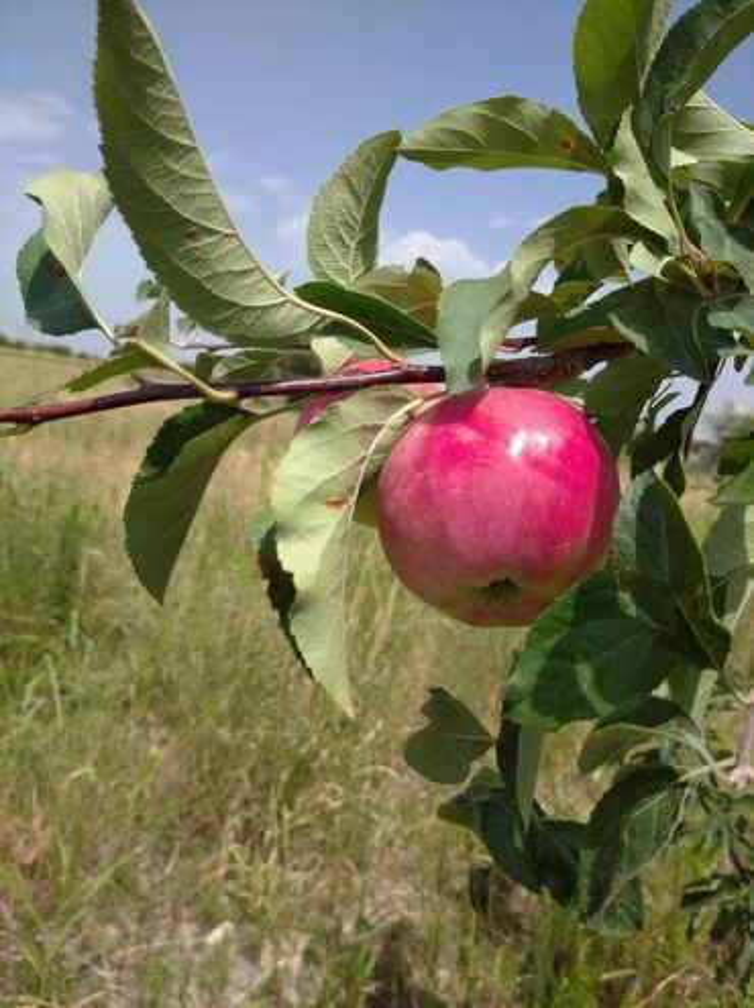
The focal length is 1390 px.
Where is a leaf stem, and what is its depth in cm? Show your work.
Position in the image: (186, 373)
Edges: (133, 341), (231, 402)
Size in pixels = √((231 − 133)² + (402 − 341)²) = 115 px
Actual size ≈ 3.5 cm
Distance = focal length × actual size / size in pixels = 1390 × 3.5 / 115 = 42.3 cm
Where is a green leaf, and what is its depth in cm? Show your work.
Position in the image: (329, 520)
Edges: (312, 675), (349, 398)
Size in pixels = √((349 − 312)² + (675 − 398)²) = 279 px
Actual size ≈ 8.1 cm
Distance = focal length × actual size / size in pixels = 1390 × 8.1 / 279 = 40.4 cm
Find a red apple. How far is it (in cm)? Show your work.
Position in the image: (496, 504)
Edges: (404, 581), (591, 426)
Size in pixels = √((591 − 404)² + (581 − 426)²) = 243 px
Actual size ≈ 7.2 cm
Distance = focal length × actual size / size in pixels = 1390 × 7.2 / 243 = 41.2 cm
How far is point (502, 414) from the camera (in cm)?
41.2
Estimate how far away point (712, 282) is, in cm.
42.3
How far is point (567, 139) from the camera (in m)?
0.425
